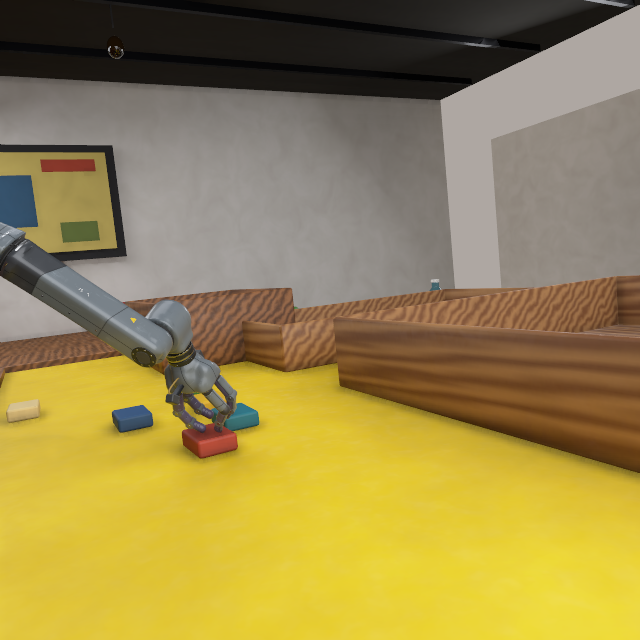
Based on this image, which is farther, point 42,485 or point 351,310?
point 351,310

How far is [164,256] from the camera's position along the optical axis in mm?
6230

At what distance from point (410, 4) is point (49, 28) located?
2994 mm

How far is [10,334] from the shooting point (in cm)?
557.9

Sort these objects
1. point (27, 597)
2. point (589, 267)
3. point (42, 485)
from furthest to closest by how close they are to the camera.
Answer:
point (589, 267), point (42, 485), point (27, 597)

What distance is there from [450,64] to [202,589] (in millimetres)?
6785

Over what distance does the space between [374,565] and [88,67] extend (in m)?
5.965

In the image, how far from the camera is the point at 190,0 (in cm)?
436.0

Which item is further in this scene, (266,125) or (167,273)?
(266,125)

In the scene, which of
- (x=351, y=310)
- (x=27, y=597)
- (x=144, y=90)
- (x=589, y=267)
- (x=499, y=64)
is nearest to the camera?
(x=27, y=597)

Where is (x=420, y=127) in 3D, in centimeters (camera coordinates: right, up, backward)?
(137.6, 263.6, -773.0)

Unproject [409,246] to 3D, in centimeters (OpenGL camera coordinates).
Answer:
(122.4, 100.5, -772.1)

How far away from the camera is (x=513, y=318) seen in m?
2.089

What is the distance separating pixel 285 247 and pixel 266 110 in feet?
5.344

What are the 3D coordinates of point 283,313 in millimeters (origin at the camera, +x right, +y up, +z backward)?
(-166, 29, -2561)

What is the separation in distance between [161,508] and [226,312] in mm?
1529

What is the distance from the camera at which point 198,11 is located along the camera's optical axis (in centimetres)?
440.3

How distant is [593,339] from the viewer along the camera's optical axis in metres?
0.943

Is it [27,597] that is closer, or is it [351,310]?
[27,597]

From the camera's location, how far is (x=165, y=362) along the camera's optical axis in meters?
2.328

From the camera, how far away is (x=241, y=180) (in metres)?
6.599

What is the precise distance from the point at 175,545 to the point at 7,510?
407mm

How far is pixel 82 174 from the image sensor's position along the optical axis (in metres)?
5.725
